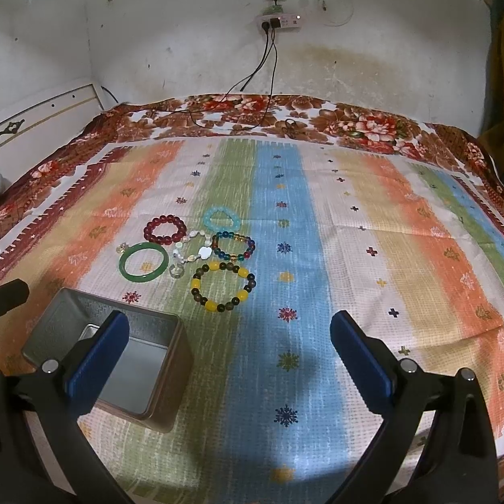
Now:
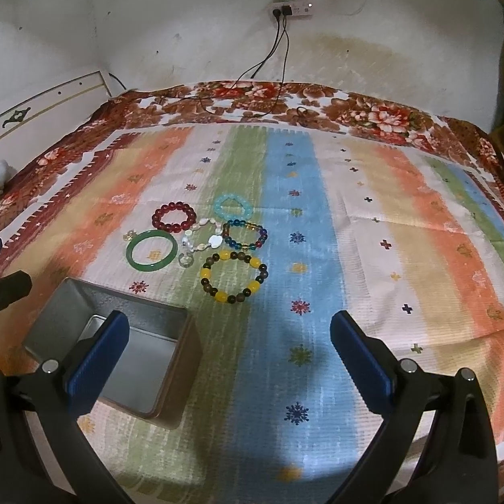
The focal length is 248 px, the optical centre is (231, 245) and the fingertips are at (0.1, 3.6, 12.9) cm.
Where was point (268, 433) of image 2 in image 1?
[259, 435]
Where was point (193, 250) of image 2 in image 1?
[183, 261]
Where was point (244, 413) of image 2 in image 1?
[235, 416]
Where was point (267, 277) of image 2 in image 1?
[255, 286]
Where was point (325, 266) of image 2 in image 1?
[312, 275]
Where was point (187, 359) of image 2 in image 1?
[178, 365]
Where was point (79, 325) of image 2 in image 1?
[75, 333]
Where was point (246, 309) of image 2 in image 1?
[235, 317]
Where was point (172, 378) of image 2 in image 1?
[164, 383]
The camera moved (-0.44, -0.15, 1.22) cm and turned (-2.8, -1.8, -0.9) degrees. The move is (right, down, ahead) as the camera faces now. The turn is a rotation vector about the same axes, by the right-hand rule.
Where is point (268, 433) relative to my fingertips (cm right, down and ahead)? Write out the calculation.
In image 1: (259, 435)
Lens distortion: large, but it mostly cancels out here
Corrected for the turn = (259, 435) rotated by (2.8, 1.8, 0.9) degrees = (263, 418)
Shift in y = 418 - 433 = -15 px
Pixels from centre = 418 - 245 = 173 px
Depth = (focal length × move down - pixels from centre × move ahead) / shift = (248 × (-0.15) - 173 × 1.22) / (-15) = (-37.2 - 211.06) / (-15) = -248.26 / (-15) = 16.6 cm
Right of the camera ≈ 3.1 cm
Down from the camera ≈ 16.2 cm
From the fingertips = (right, down, depth) - fingertips = (3.1, 16.2, 16.6) - (0.1, 3.6, 12.9) = (3.0, 12.6, 3.7) cm
If I closed now, would that point be between the fingertips? no
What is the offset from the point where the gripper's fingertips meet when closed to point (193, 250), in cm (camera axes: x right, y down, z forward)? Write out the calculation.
In image 1: (183, 261)
Lens distortion: small
Corrected for the turn = (183, 261) rotated by (2.8, 1.8, 0.9) degrees = (191, 248)
Shift in x = 191 - 193 = -2 px, too small to triangulate
Estimated depth ≈ 33.3 cm
Right of the camera = (x - centre x) × depth / focal length = (193 - 231) × 33.3 / 248 = -5.1 cm
Down from the camera = (y - centre y) × depth / focal length = (250 - 245) × 33.3 / 248 = 0.7 cm
From the fingertips = (right, down, depth) - fingertips = (-5.1, 0.7, 33.3) - (0.1, 3.6, 12.9) = (-5.2, -2.9, 20.4) cm
If I closed now, would that point be between the fingertips? no
